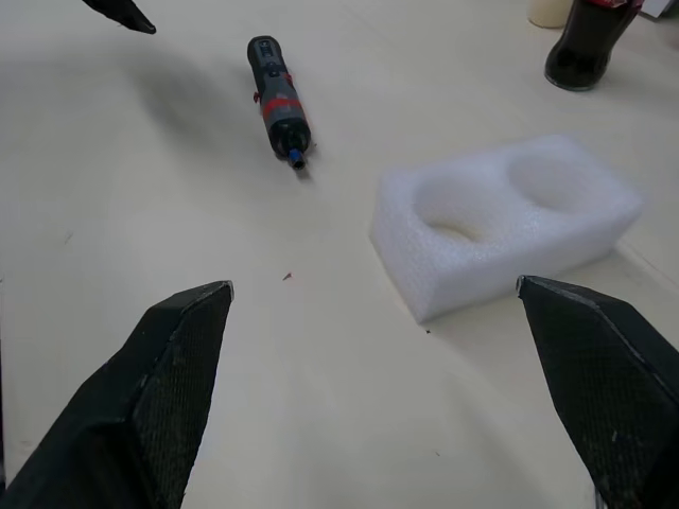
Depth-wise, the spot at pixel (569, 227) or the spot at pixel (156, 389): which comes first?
the spot at pixel (156, 389)
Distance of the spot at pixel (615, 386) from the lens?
approximately 2.6 inches
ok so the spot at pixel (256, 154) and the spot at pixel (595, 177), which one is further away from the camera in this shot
the spot at pixel (256, 154)
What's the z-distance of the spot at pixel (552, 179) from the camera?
approximately 10.4 inches
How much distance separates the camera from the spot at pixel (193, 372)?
approximately 3.0 inches
